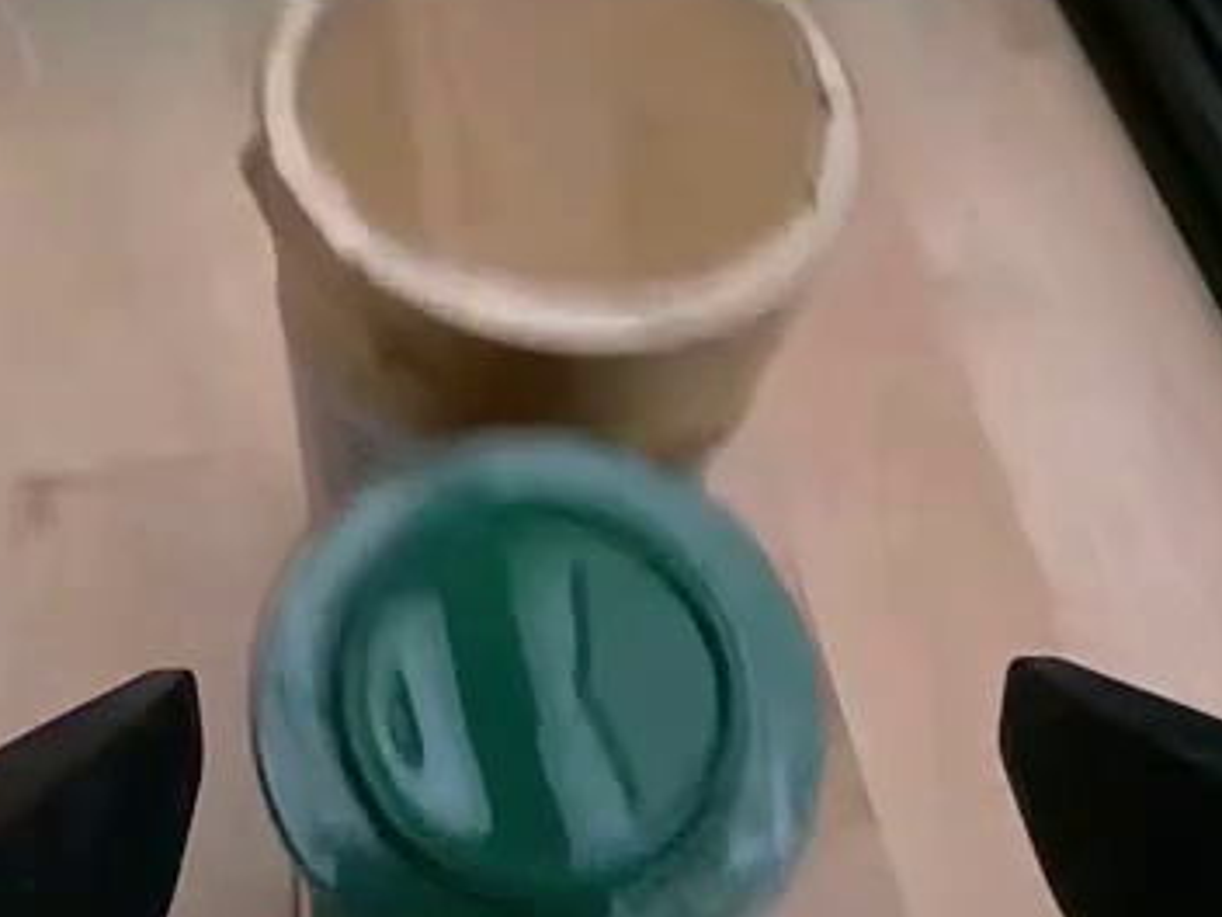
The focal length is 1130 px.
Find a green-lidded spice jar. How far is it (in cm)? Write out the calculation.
Location: (543, 727)
Edge pixels: (260, 750), (814, 681)
Apparent size = sqrt((814 - 260)**2 + (750 - 681)**2) = 558 px
Physical size ~ 4.2 cm
Depth = focal length * physical size / apparent size = 1130 * 4.2 / 558 = 8.5 cm
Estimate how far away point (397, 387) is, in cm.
10.7
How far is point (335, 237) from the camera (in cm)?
9.7
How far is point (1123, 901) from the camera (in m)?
0.086
